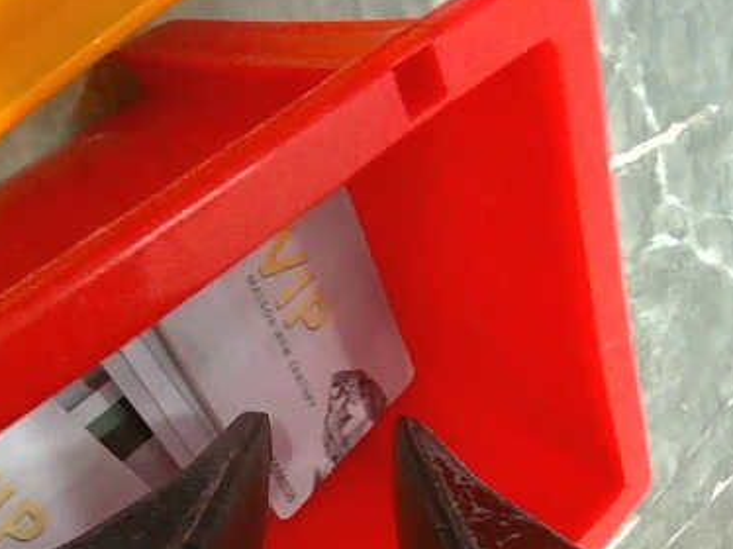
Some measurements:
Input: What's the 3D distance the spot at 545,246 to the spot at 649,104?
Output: Approx. 16.0 centimetres
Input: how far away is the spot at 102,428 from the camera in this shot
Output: Approx. 15.9 centimetres
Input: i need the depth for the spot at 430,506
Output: Approx. 10.0 centimetres
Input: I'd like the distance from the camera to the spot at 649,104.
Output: Approx. 27.8 centimetres
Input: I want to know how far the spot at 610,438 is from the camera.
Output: Approx. 16.1 centimetres
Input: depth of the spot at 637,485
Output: Approx. 16.9 centimetres
